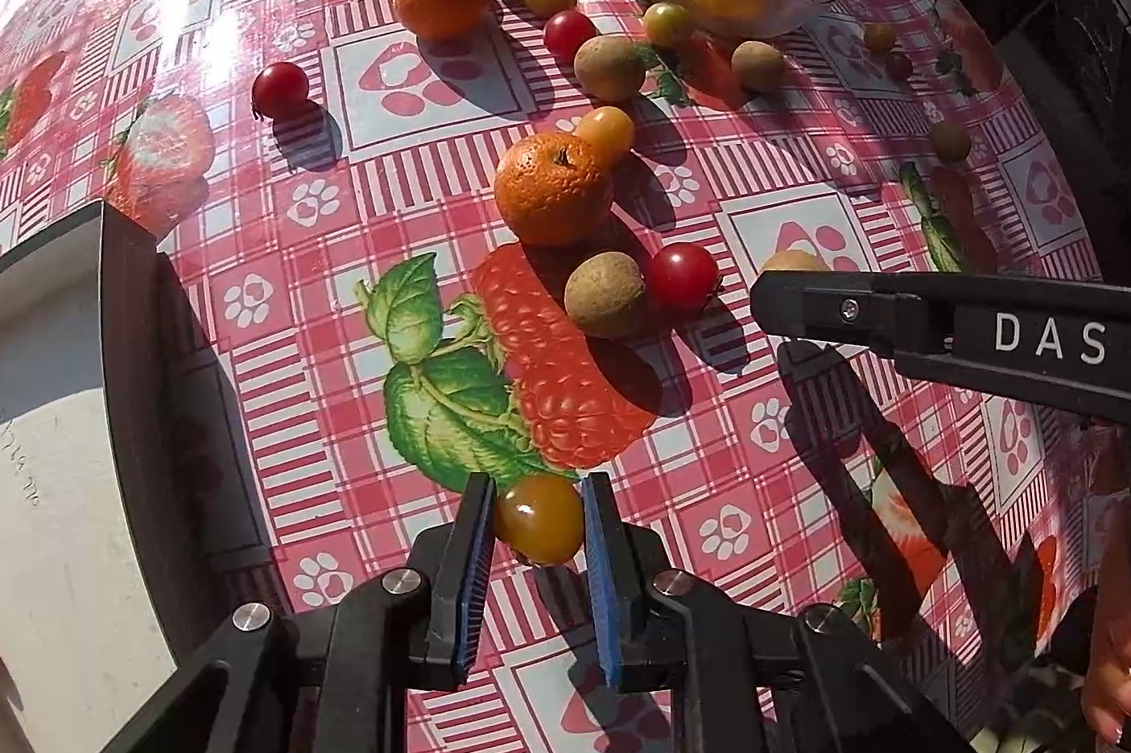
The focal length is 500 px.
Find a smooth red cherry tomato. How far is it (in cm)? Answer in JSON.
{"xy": [682, 275], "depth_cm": 14.6}
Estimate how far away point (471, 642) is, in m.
0.07
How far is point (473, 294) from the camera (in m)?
0.15
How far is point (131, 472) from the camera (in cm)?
10.1
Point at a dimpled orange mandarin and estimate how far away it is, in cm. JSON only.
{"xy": [553, 189], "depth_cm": 13.3}
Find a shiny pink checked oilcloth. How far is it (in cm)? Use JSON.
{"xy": [696, 454], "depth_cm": 15.4}
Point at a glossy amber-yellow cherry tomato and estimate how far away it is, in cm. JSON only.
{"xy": [539, 519], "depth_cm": 10.8}
